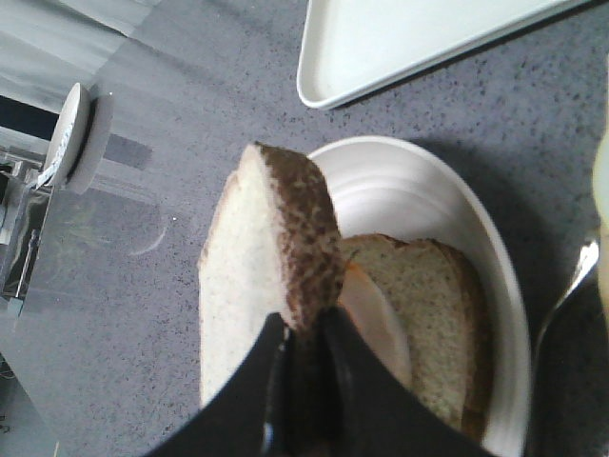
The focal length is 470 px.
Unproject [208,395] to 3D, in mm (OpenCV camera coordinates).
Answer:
(-32, 62, 164)

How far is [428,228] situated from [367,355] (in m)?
0.108

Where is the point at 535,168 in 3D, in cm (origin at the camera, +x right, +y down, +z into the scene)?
(8.3, -1.7, 16.7)

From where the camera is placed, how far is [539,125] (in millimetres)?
170

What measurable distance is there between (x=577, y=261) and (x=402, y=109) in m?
0.110

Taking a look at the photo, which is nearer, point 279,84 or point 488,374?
point 488,374

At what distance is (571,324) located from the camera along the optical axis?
0.139 m

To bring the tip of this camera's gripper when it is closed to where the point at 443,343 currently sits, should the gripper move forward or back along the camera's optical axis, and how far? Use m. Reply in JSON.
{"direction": "forward", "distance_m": 0.033}

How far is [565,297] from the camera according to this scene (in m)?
0.142

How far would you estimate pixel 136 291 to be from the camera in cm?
42.5

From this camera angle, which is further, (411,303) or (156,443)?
(156,443)

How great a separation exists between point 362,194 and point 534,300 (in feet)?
0.298

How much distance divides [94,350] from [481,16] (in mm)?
454

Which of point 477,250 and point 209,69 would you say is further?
point 209,69

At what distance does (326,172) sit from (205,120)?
212 mm

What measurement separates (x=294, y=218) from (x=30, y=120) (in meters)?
1.064

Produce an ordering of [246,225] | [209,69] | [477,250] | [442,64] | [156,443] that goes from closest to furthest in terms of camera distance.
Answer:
[246,225] → [477,250] → [442,64] → [156,443] → [209,69]

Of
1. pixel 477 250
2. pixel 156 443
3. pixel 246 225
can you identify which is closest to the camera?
pixel 246 225

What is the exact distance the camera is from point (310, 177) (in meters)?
0.115

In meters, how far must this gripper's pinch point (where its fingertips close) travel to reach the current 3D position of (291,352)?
0.026

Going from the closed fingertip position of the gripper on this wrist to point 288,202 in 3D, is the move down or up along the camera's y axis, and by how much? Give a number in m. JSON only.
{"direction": "up", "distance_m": 0.035}

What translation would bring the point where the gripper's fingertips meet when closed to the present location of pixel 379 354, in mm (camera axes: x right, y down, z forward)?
(22, 12, 33)

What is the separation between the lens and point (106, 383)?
0.424 m

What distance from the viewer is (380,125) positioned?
234 millimetres

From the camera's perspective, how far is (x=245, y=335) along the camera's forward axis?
0.133 m

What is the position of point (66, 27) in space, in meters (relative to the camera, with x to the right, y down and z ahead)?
(-0.393, -0.318, 0.790)

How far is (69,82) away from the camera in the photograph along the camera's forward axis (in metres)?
0.945
